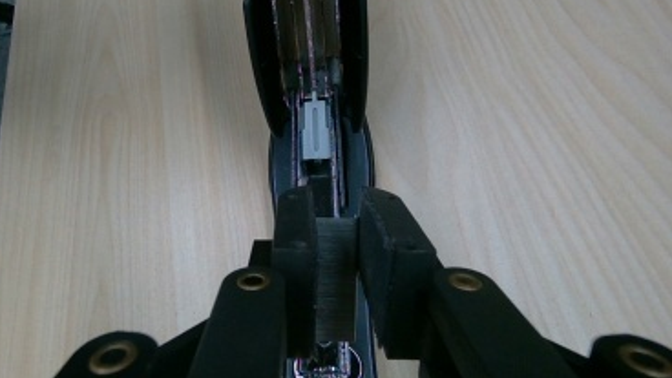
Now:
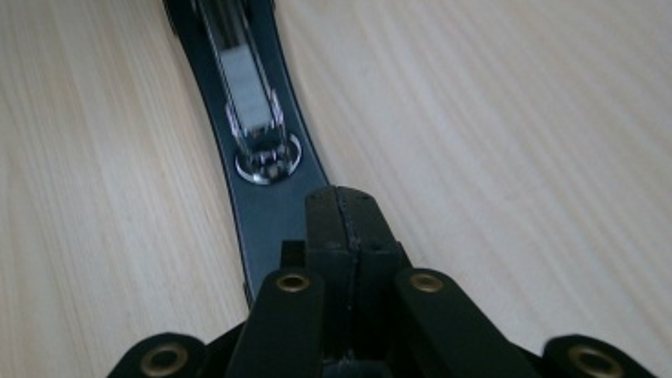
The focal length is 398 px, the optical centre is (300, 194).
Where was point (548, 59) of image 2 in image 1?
[667, 298]
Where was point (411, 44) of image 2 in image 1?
[508, 247]
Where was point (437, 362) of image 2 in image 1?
on the gripper
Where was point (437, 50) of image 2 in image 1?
[536, 259]
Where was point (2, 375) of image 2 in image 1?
out of view
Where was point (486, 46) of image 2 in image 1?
[593, 266]
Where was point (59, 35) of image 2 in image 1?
[166, 165]
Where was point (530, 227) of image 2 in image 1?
out of view
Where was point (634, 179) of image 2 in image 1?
out of view
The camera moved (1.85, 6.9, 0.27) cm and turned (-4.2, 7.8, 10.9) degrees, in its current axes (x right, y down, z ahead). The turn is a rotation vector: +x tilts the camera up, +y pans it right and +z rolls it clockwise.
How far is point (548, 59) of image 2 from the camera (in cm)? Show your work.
In image 1: (667, 298)
Lens distortion: small
Without the rotation = (667, 298) rotated by (4.2, -7.8, -10.9) degrees = (583, 200)
Parallax in y = 200 - 59 = 141 px
Pixels from centre = 200 - 194 = 6 px
Depth = (focal length · move down - pixels from centre · move ahead) / parallax = (398 · 6.9 - 6 · 0.27) / 141 = (2746.2 - 1.62) / 141 = 2744.58 / 141 = 19.5 cm
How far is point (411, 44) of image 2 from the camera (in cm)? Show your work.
In image 1: (508, 247)
Lens distortion: small
Without the rotation = (508, 247) rotated by (4.2, -7.8, -10.9) degrees = (446, 183)
Parallax in y = 183 - 44 = 139 px
Pixels from centre = 183 - 194 = -11 px
Depth = (focal length · move down - pixels from centre · move ahead) / parallax = (398 · 6.9 - (-11) · 0.27) / 139 = (2746.2 - (-2.97)) / 139 = 2749.17 / 139 = 19.8 cm
